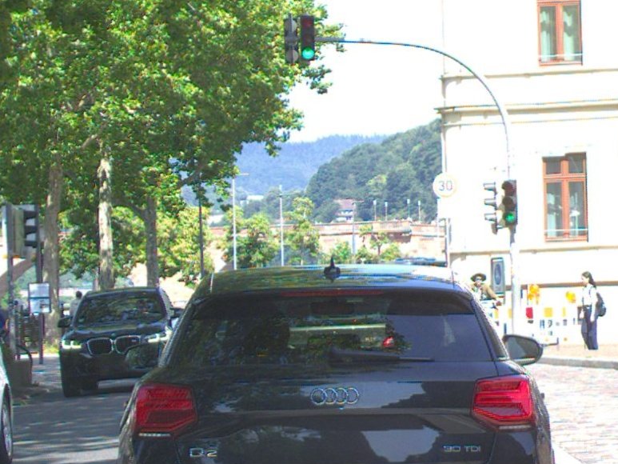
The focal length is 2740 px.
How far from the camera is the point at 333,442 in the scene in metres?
10.4

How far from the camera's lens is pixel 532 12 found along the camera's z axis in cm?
6496

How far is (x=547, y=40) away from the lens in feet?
213

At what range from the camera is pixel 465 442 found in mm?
10345

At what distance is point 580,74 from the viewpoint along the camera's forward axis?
6471cm

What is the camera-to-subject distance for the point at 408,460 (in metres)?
10.4

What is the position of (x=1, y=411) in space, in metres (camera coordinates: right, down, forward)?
(-2.45, 1.42, 21.81)

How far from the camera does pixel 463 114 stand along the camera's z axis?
2573 inches

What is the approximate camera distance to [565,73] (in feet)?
213

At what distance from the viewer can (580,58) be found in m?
64.9
